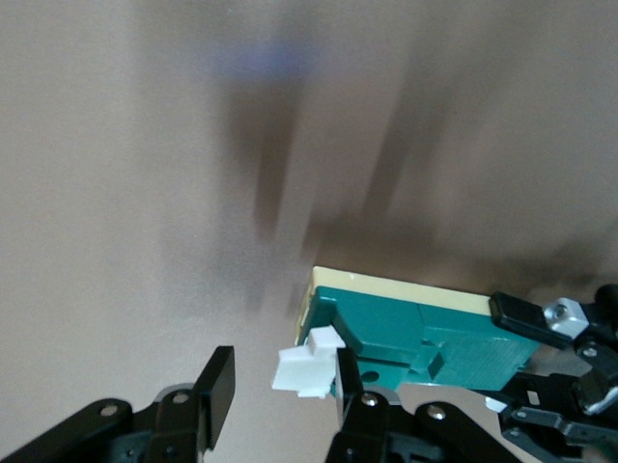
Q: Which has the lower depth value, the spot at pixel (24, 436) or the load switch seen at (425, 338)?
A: Closer: the load switch seen at (425, 338)
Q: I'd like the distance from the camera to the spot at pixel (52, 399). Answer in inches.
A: Close to 9.2 in.
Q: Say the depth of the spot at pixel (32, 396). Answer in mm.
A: About 232 mm from the camera.
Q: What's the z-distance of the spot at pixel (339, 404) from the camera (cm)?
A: About 13.2 cm from the camera.
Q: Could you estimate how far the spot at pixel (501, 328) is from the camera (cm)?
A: Close to 18.7 cm.
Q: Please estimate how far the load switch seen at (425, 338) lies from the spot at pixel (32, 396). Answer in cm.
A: 24.2 cm
